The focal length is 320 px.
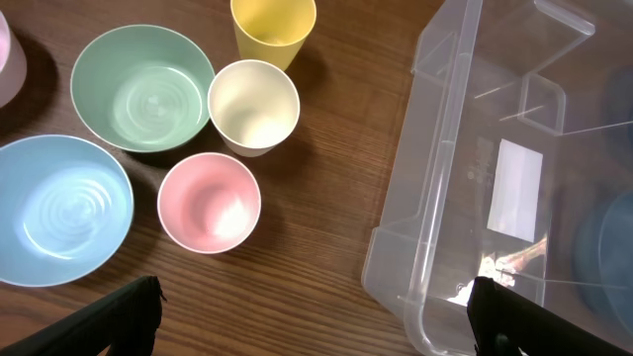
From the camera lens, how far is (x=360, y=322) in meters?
0.342

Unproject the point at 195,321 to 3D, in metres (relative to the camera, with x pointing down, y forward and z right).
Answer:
(0.137, 0.304, -0.116)

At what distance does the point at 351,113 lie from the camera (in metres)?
0.380

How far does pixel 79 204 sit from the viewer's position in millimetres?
295

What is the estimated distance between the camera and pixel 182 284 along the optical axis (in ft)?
1.005

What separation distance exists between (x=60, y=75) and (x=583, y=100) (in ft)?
2.045

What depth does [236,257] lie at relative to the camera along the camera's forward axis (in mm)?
323

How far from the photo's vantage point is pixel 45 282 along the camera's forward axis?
247 millimetres

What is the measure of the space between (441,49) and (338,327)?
30.4cm

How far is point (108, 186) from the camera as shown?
0.990 feet

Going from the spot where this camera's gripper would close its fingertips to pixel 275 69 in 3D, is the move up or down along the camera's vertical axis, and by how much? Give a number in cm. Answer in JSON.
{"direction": "up", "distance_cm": 12.7}

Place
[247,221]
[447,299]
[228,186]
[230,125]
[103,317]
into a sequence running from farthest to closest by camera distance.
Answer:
1. [447,299]
2. [230,125]
3. [228,186]
4. [247,221]
5. [103,317]

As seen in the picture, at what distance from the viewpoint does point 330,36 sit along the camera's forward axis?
390 millimetres

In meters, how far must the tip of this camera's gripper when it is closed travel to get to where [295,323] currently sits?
0.258

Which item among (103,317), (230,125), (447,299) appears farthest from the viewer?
(447,299)

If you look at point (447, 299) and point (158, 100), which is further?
point (447, 299)

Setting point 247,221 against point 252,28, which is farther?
point 252,28

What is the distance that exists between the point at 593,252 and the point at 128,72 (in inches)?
21.51

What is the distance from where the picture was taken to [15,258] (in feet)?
0.861

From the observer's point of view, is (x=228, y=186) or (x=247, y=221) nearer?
(x=247, y=221)

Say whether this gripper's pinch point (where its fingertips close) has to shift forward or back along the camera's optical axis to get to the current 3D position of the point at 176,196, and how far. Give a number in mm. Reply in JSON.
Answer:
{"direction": "forward", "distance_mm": 174}

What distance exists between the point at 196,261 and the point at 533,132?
1.500 feet

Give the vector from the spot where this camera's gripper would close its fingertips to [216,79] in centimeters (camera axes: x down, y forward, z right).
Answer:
(-11.4, 16.4, -8.1)

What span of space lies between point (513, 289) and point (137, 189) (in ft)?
1.461

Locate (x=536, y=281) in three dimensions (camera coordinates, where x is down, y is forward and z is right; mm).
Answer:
(131, 405, 279)

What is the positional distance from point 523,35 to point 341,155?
0.885ft

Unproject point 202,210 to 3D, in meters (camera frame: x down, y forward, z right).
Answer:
(0.031, 0.316, -0.113)
